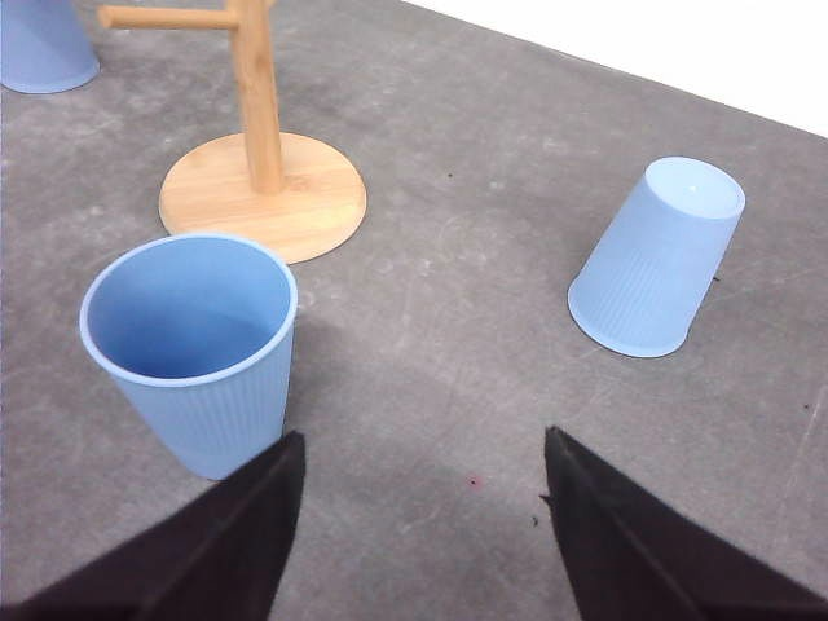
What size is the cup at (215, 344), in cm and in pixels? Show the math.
Real size: about 10.9 cm
Edges: (137, 249), (282, 424)
Size in the image = sqrt((282 - 137)^2 + (424 - 249)^2) = 227 px
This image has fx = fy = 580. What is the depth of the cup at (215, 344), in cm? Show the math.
Distance from the camera = focal length * real size / size in the image = 580 * 10.9 / 227 = 27.9 cm
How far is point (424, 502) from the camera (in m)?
0.306
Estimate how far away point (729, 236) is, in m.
0.331
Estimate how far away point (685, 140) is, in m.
0.570
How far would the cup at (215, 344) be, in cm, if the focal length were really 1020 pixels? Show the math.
Distance from the camera = focal length * real size / size in the image = 1020 * 10.9 / 227 = 49.0 cm
